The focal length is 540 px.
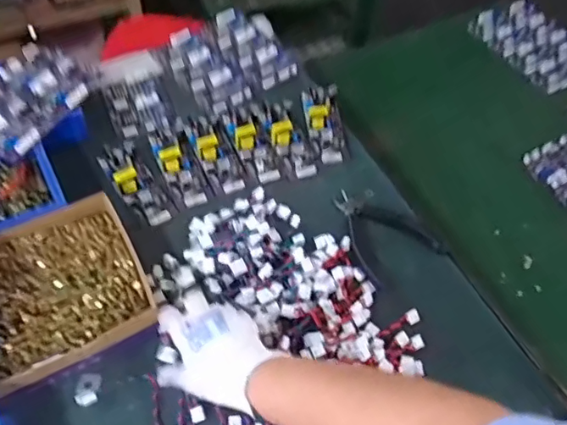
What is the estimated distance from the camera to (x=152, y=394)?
572mm

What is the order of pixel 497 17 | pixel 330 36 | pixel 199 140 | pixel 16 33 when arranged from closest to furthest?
1. pixel 199 140
2. pixel 497 17
3. pixel 16 33
4. pixel 330 36

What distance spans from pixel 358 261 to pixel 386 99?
57.7 centimetres

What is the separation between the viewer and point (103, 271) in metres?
0.612

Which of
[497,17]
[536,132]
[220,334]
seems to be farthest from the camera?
[497,17]

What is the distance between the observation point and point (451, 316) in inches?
25.27

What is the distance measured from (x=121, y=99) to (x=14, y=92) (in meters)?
0.155

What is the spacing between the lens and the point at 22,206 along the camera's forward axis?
679 millimetres

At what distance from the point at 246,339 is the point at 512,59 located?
33.77 inches

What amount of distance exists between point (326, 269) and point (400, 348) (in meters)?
0.126

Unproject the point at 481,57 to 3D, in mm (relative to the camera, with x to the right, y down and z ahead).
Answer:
(367, -288, 1005)

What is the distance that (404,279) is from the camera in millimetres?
679

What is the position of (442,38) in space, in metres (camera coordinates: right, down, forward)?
(0.304, -0.332, 1.034)

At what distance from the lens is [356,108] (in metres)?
0.963

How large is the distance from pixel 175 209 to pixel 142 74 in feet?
0.907

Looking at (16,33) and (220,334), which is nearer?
(220,334)

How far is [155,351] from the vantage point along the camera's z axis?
23.20 inches

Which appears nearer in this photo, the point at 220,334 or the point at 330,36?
the point at 220,334

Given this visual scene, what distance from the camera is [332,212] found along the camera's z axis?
29.19 inches

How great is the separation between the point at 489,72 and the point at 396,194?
413 millimetres

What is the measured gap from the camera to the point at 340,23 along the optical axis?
7.061ft

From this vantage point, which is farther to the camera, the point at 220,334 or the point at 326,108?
the point at 326,108

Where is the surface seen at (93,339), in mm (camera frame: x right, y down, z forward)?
(-200, 133, 568)
